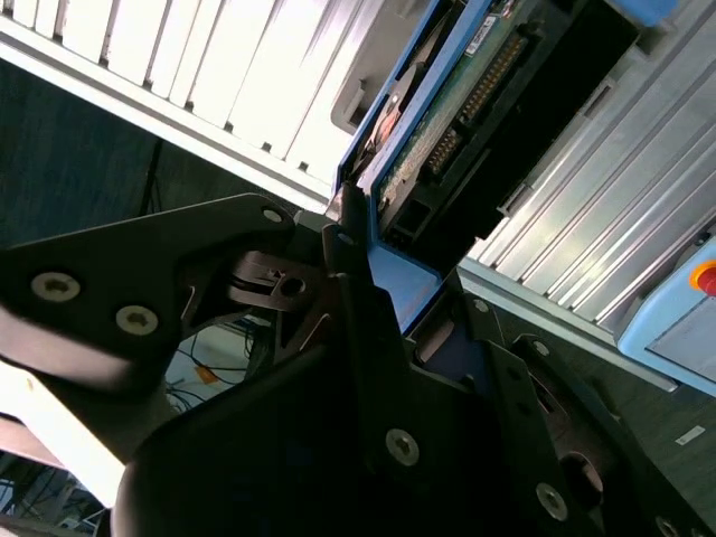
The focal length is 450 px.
more remote of the point at (441, 280) and the point at (107, 383): the point at (441, 280)
the point at (616, 328) depth value: 522 mm
the point at (118, 120) minus the point at (515, 245) depth: 710 mm
the point at (24, 57) camera distance: 388 mm
the point at (63, 490) range from camera: 1876 mm
